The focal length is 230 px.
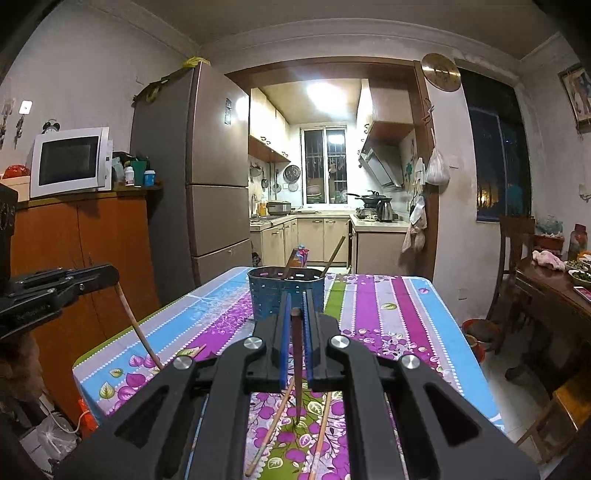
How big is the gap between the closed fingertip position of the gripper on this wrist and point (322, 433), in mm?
230

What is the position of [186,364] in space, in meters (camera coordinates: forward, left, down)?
(0.064, 0.039, 0.042)

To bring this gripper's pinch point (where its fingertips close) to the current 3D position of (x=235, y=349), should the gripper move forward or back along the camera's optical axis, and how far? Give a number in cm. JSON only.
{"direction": "back", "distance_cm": 5.5}

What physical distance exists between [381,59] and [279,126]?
1.95 meters

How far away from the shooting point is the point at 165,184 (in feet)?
3.32

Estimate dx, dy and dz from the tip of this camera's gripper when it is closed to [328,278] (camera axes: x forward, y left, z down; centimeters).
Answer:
(65.8, -10.9, 8.5)

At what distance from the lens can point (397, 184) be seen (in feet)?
7.15

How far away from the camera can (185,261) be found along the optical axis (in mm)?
1053

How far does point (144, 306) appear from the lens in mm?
936

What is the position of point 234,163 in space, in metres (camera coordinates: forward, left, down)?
(1.293, 0.382, -0.495)

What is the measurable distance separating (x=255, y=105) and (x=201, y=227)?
5.667 feet

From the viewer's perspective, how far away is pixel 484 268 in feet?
4.42

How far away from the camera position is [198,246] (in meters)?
1.03

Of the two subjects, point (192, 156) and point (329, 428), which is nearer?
point (329, 428)

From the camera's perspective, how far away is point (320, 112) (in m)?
2.95

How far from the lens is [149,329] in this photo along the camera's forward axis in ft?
1.47

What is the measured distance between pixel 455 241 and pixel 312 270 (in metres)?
1.44

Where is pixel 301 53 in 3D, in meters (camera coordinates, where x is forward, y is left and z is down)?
(1.306, -0.038, -1.494)

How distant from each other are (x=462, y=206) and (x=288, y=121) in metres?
2.97

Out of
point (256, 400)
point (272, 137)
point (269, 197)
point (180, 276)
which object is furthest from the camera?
point (269, 197)

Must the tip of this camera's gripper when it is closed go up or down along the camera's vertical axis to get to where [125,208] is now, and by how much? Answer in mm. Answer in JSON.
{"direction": "up", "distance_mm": 204}

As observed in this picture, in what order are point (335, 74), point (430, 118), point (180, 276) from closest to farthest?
1. point (180, 276)
2. point (430, 118)
3. point (335, 74)

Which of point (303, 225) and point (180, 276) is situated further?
point (303, 225)

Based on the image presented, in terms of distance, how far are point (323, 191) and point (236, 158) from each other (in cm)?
255.8

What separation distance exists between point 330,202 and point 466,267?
261.7 centimetres

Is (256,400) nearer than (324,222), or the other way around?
(256,400)

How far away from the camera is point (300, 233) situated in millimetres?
3346
